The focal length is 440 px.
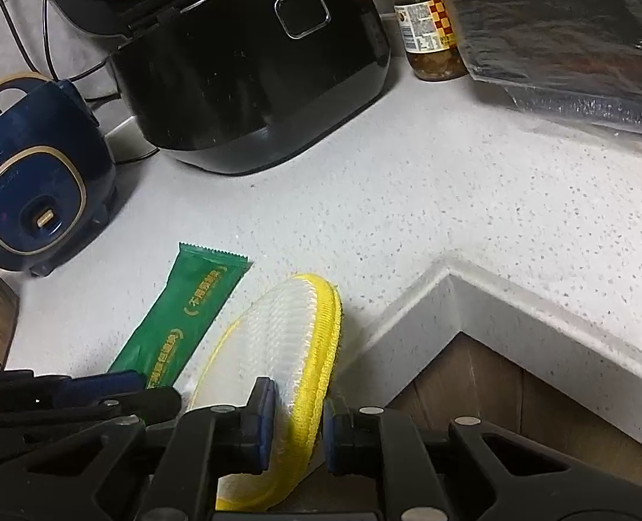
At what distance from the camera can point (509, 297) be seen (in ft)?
0.672

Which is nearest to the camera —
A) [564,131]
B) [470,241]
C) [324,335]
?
[324,335]

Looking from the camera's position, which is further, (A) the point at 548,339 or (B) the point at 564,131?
(B) the point at 564,131

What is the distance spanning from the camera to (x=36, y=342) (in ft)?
1.159

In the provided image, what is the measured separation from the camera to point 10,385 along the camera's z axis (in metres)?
0.174

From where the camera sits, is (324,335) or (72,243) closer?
(324,335)

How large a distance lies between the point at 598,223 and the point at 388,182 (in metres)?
0.156

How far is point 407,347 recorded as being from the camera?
234 millimetres

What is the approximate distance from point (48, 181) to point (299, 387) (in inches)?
16.03

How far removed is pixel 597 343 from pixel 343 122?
333 millimetres

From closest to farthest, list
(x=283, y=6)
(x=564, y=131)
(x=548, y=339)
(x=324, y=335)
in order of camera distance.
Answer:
1. (x=324, y=335)
2. (x=548, y=339)
3. (x=564, y=131)
4. (x=283, y=6)

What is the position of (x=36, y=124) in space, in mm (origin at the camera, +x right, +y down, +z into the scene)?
(-301, -152, 385)

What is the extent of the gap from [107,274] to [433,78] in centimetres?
39.0

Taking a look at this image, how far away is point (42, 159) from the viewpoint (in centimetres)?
38.5

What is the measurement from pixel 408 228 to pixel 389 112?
188 millimetres

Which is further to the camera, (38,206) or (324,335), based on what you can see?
(38,206)

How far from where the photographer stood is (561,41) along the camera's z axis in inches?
9.41

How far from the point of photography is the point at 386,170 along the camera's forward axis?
0.335 m

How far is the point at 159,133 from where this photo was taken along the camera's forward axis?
0.437m

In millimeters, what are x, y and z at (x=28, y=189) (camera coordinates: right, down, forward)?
(-302, -78, 383)

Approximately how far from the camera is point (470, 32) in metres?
0.297

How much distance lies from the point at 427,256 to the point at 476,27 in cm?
19.1

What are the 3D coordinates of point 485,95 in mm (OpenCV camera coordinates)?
(155, -156, 375)
